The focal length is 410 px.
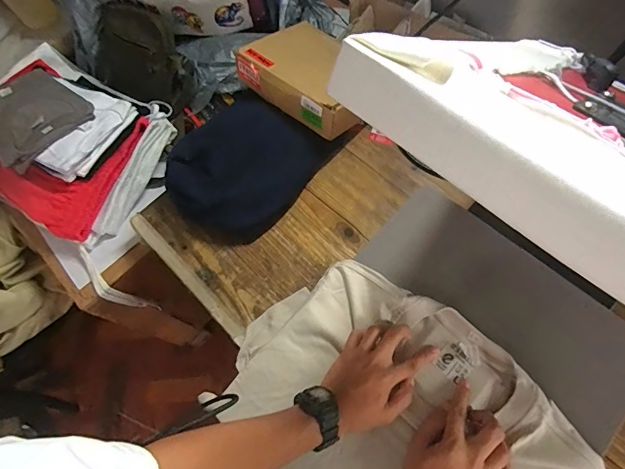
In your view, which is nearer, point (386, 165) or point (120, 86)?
point (386, 165)

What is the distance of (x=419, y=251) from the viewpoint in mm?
610

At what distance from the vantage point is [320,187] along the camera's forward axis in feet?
2.68

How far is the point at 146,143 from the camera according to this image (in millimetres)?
892

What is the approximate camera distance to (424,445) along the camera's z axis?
0.49 m

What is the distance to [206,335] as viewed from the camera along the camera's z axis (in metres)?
1.39

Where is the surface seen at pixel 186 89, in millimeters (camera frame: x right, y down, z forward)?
(-291, -339, 950)

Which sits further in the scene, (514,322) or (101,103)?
(101,103)

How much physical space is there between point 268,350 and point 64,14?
92.8 centimetres

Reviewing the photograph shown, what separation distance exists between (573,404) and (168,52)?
0.97 metres

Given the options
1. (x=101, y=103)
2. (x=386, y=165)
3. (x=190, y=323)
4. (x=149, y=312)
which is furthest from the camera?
(x=190, y=323)

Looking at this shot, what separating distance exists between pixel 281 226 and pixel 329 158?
6.83 inches

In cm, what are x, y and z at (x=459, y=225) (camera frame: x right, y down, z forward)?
(22.7, -1.5, 62.0)

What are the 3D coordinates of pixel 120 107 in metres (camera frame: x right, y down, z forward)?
(-0.428, -0.288, 0.928)

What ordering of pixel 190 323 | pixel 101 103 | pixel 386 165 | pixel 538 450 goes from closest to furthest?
pixel 538 450 → pixel 386 165 → pixel 101 103 → pixel 190 323

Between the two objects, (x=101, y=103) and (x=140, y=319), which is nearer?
(x=101, y=103)

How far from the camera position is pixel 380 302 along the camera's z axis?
57.5 cm

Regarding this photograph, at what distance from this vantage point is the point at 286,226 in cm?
79.6

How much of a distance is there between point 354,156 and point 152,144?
43.9 cm

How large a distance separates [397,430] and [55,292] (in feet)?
2.98

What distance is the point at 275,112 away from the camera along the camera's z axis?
2.688 feet

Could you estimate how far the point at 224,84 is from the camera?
3.121 ft

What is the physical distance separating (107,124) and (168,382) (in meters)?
0.96
